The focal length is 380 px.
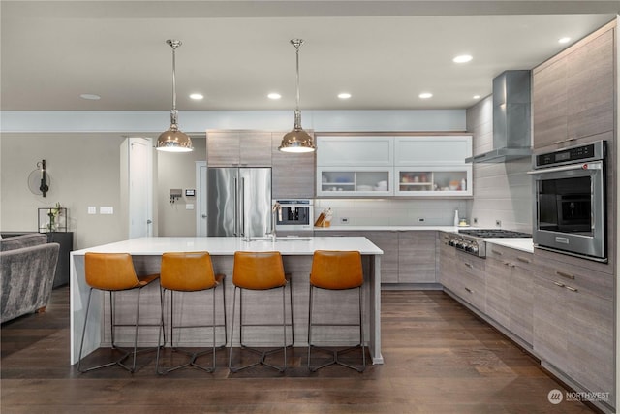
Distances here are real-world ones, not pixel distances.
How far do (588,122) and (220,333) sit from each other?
10.3 ft

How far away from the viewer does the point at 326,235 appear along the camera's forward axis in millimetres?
5441

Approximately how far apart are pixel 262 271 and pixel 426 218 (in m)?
3.80

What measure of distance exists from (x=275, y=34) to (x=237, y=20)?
1.16ft

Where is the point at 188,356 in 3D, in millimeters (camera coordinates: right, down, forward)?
(-996, 1222, 3109)

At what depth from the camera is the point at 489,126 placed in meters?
4.93

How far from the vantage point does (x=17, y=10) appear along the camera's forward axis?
81.3 inches

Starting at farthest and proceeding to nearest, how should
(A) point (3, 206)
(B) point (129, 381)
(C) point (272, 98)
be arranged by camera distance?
(A) point (3, 206), (C) point (272, 98), (B) point (129, 381)

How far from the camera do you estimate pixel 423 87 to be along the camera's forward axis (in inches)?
181

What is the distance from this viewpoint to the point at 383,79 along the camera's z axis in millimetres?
4289

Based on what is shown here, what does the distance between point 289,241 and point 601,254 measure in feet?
7.88

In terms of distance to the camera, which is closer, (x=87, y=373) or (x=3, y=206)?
(x=87, y=373)

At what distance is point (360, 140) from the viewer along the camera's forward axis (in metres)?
5.57

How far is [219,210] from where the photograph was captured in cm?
536

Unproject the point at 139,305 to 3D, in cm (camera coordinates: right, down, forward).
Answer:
(-147, 85, 328)

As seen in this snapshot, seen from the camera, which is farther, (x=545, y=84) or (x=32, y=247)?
(x=32, y=247)

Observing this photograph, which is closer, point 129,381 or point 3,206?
point 129,381

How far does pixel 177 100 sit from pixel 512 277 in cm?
444

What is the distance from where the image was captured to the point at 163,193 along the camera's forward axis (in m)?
7.62

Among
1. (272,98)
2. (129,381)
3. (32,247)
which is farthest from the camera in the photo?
(272,98)

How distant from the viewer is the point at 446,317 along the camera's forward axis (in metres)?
4.11

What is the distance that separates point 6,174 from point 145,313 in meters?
4.57

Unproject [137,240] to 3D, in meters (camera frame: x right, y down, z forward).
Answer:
(-1.74, 0.34, 3.81)
